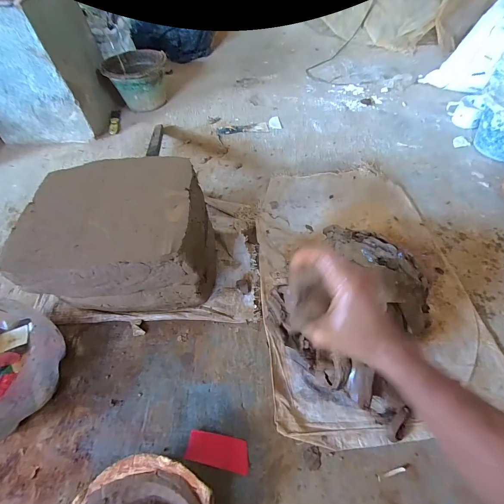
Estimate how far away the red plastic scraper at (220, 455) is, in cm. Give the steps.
Endpoints: (187, 442), (248, 459)
Physical size ≈ 10.9 cm
Apparent size = √((248 - 187)² + (459 - 442)²) = 63 px
Focal length ≈ 280 px
Depth = focal length · physical size / apparent size = 280 · 10.9 / 63 = 48.4 cm
